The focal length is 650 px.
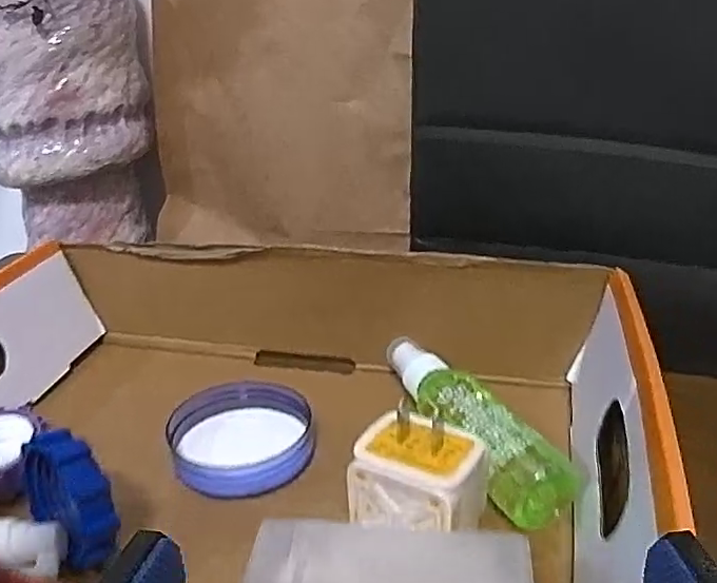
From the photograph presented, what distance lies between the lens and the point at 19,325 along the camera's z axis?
0.328 metres

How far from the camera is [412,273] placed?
1.060ft

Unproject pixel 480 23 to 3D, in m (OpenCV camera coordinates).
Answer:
(0.060, -0.140, 0.312)

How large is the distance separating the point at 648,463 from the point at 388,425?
3.50 inches

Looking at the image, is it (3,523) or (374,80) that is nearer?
(3,523)

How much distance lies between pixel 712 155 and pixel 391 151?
7.40 inches

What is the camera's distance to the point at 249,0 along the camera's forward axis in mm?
394

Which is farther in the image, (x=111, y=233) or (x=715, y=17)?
(x=111, y=233)

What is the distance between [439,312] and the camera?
0.327 metres

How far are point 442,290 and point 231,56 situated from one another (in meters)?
0.222

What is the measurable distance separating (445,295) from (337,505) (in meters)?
0.121

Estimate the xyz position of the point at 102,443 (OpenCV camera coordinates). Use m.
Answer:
(-0.127, 0.072, 0.296)

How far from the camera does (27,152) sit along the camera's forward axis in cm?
40.8

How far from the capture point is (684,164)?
0.302m

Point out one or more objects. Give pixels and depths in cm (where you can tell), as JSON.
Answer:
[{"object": "plug adapter", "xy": [421, 474], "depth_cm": 19.6}, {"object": "green spray bottle", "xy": [489, 427]}]

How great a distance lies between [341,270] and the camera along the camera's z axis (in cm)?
33.3

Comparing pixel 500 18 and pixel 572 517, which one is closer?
pixel 572 517

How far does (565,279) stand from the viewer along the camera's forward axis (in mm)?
303
